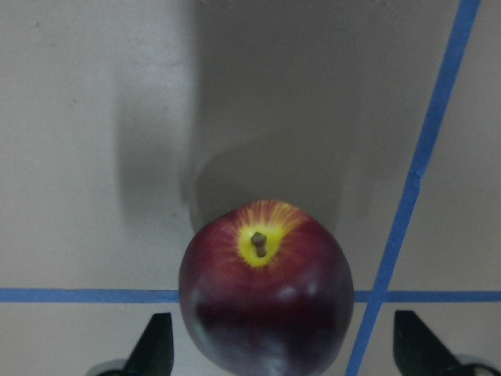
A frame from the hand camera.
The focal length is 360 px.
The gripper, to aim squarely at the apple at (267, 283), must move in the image up.
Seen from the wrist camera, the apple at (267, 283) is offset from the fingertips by 0.7 centimetres to the left.
